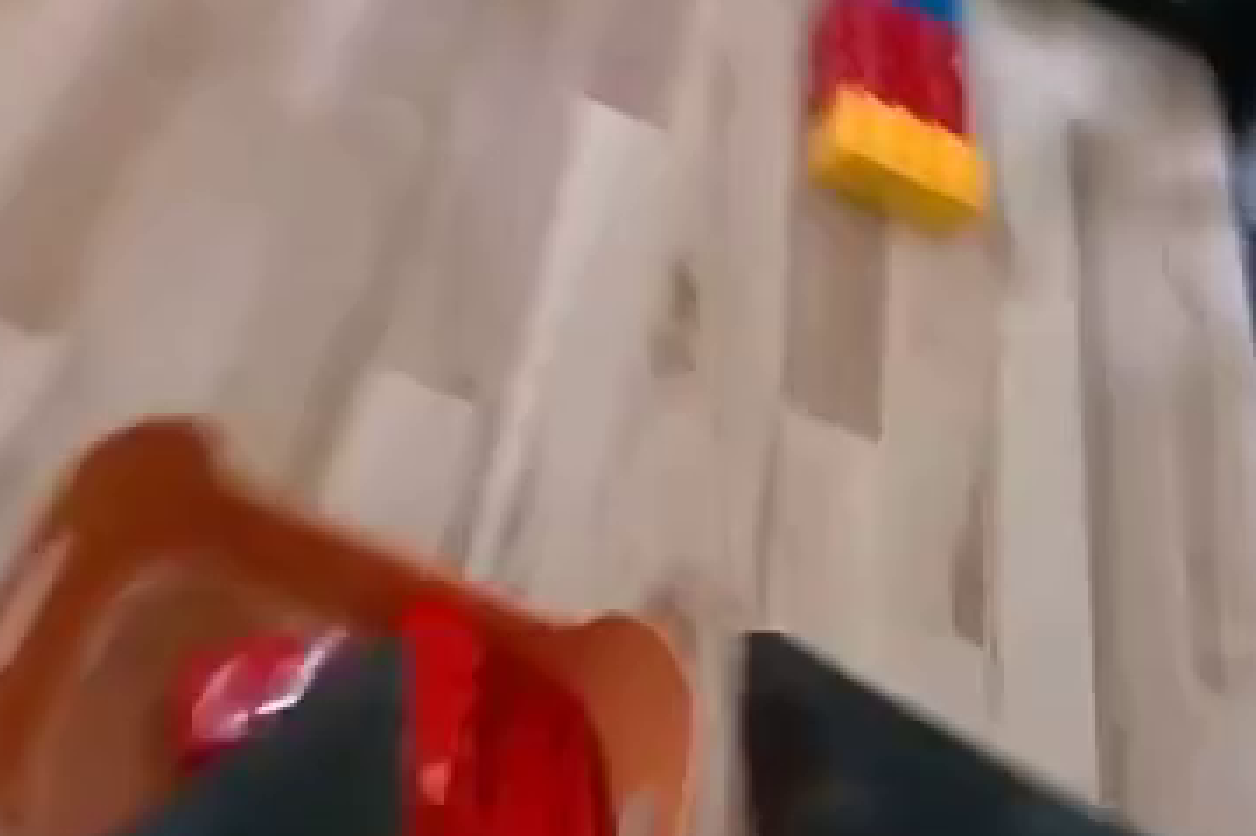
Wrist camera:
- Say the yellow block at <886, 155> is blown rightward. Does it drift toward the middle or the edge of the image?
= the edge
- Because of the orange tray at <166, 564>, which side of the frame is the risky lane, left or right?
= left
